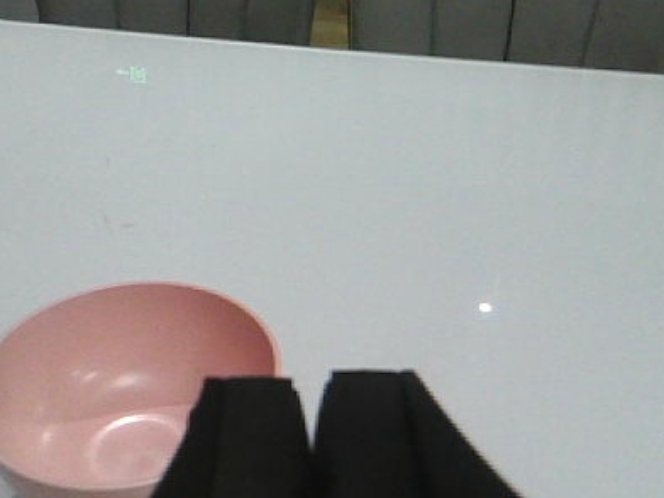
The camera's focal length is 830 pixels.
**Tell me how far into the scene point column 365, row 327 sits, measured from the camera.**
0.493 m

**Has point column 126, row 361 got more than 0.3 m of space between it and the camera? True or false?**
true

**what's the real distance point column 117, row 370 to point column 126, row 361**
0.006 m

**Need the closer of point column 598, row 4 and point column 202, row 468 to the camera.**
point column 202, row 468

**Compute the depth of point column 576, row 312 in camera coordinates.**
0.511 m

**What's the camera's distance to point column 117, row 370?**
0.421 m

